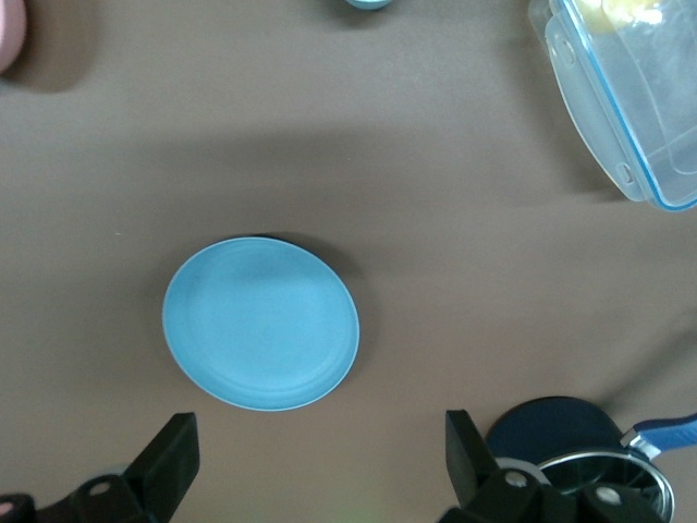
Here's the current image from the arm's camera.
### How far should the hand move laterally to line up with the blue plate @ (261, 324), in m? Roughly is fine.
Left: 0.08 m

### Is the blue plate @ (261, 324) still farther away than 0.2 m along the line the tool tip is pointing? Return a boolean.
True

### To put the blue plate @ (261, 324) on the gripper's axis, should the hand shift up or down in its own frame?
Down

